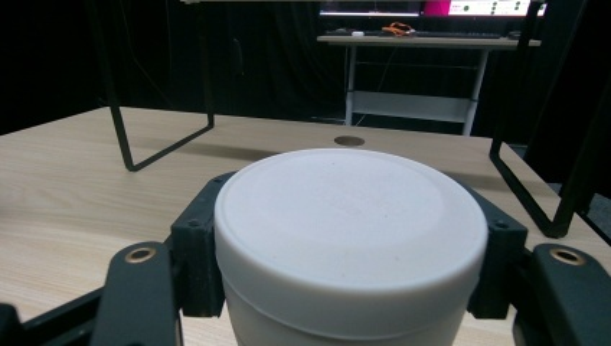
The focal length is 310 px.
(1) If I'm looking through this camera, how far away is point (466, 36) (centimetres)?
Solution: 156.0 centimetres.
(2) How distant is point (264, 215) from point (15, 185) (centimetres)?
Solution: 43.8 centimetres.
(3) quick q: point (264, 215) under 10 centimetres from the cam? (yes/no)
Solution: Yes.
